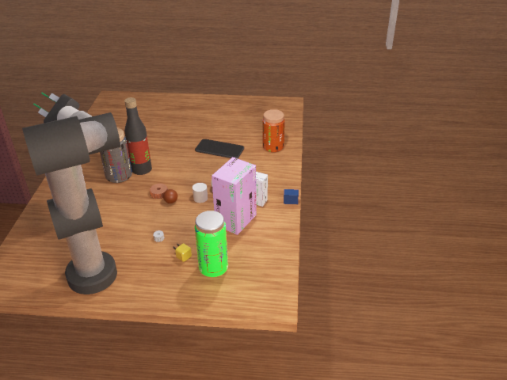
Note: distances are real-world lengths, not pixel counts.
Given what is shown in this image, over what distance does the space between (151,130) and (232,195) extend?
0.594 metres

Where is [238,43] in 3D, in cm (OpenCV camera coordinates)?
(-11.8, -111.4, 412.3)

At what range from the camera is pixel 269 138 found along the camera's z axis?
163.8cm

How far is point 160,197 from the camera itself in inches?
59.05

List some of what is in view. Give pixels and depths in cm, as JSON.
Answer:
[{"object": "jar", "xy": [273, 131], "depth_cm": 162.0}]

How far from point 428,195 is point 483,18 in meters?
2.561

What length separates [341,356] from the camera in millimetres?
1936

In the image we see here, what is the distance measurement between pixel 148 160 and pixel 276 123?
1.289ft

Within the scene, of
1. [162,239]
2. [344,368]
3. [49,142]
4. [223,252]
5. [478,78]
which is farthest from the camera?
[478,78]

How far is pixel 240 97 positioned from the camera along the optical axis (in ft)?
6.406

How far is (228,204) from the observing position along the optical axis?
4.378 ft

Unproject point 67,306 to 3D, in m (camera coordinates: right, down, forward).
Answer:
(-0.413, 0.260, 1.203)

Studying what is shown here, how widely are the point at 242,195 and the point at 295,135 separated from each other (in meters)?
0.485

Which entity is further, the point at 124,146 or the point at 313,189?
the point at 313,189

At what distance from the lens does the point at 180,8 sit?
4743 millimetres

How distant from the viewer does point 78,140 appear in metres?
0.939

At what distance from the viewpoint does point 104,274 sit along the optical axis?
123.2 centimetres

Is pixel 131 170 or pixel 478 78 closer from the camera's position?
pixel 131 170
